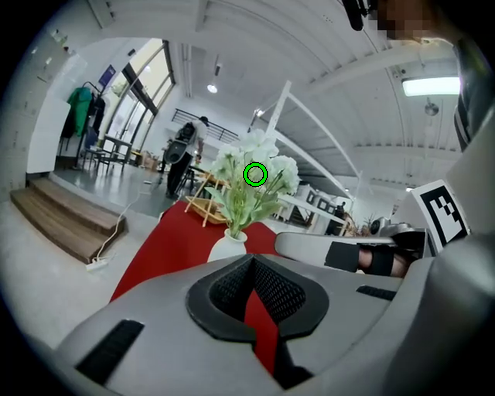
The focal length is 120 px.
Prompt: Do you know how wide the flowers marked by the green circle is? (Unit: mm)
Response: 124mm

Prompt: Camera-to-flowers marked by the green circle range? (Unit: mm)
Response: 168mm

